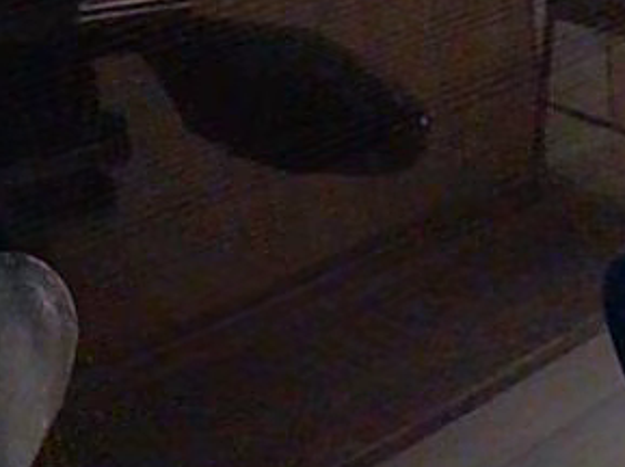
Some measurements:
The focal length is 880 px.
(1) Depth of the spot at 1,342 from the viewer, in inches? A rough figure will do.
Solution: 3 inches.
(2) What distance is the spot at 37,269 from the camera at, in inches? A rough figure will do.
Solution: 4 inches.
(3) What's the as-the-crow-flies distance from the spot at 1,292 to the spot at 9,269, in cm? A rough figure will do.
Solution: 1 centimeter.
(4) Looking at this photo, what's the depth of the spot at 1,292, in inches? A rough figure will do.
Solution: 3 inches.
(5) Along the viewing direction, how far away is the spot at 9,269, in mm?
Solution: 93 millimeters.
